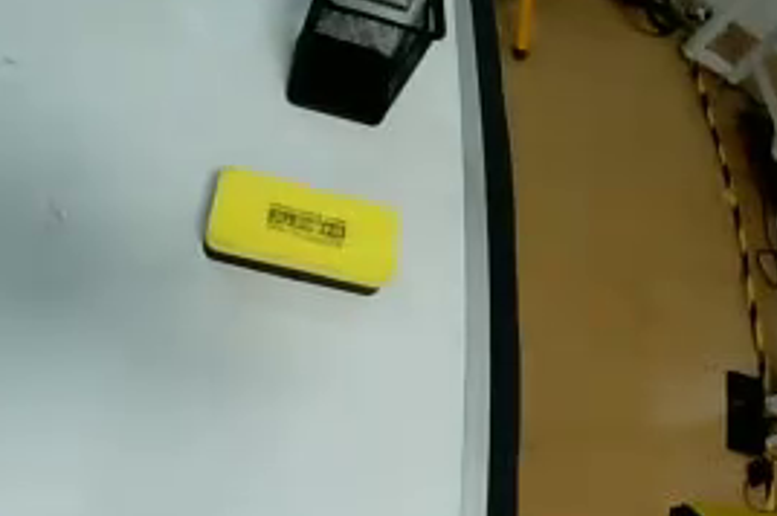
1. Hey, how wide's the yellow eraser seen at (268, 221)?
(A) 8 centimetres
(B) 5 centimetres
(B)
2. Please, the length of the yellow eraser seen at (268, 221)?
(A) 11 centimetres
(B) 6 centimetres
(A)
